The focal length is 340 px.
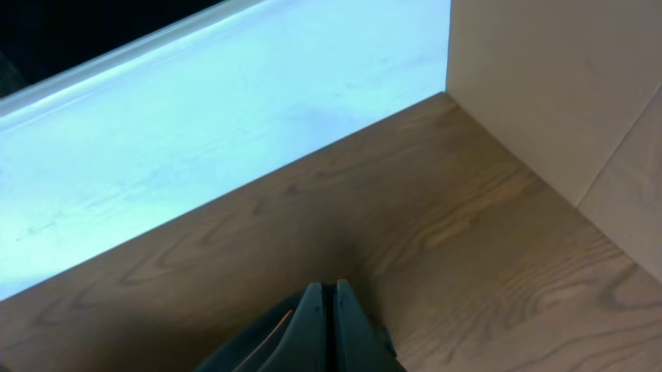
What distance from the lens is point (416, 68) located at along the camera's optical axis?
76.9 cm

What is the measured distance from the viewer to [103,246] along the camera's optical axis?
0.783 metres

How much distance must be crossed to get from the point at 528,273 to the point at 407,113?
17.92 inches

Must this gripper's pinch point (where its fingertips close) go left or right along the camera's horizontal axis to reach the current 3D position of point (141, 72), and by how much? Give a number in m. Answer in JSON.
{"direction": "left", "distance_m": 0.309}

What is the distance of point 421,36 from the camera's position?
0.713 metres

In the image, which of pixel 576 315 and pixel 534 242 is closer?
pixel 576 315

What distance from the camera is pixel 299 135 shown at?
0.778 meters

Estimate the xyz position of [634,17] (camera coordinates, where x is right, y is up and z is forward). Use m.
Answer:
(0.350, 0.192, 0.381)

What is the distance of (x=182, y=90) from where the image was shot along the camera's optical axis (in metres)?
0.598

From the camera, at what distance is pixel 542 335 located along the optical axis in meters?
0.511

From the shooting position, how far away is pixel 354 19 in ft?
2.057

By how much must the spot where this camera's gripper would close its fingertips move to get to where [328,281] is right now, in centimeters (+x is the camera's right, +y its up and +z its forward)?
(0.1, -15.0, 54.5)

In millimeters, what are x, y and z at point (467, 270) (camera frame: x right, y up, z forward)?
(247, -152, 593)

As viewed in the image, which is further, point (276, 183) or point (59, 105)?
point (276, 183)

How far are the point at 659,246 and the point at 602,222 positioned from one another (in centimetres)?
8.3

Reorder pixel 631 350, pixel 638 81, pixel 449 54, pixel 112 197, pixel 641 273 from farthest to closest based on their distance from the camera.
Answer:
pixel 449 54 > pixel 112 197 > pixel 641 273 > pixel 631 350 > pixel 638 81

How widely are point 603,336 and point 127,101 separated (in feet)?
2.770

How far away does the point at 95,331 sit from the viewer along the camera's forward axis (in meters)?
0.688

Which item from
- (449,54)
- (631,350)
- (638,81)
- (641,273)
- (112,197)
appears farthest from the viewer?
(449,54)

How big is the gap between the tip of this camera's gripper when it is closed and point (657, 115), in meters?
0.522

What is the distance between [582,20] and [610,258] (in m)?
0.383

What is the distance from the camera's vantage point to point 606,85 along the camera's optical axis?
447 millimetres

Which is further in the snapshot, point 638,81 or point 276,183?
point 276,183

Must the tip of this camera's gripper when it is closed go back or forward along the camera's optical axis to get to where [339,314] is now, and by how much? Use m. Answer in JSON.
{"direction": "back", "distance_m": 0.023}

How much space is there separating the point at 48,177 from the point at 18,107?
0.141 metres

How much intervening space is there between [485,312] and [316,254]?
31.9cm

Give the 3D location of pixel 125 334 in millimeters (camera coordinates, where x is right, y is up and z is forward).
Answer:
(-407, -302, 668)
